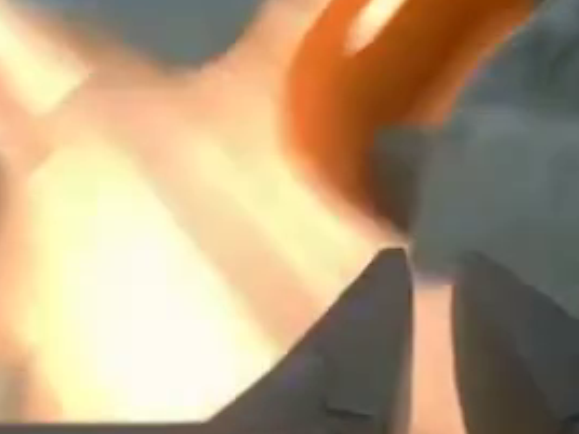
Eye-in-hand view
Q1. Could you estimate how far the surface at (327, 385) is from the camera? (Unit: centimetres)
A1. ~6.5 cm

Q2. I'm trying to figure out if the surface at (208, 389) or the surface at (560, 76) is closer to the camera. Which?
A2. the surface at (560, 76)

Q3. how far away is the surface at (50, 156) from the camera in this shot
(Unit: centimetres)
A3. ~44.2 cm

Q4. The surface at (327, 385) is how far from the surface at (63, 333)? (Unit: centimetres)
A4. ~36.7 cm

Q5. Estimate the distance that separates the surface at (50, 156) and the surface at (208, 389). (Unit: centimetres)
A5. ~17.7 cm

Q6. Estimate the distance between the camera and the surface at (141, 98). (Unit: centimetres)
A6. ~43.4 cm

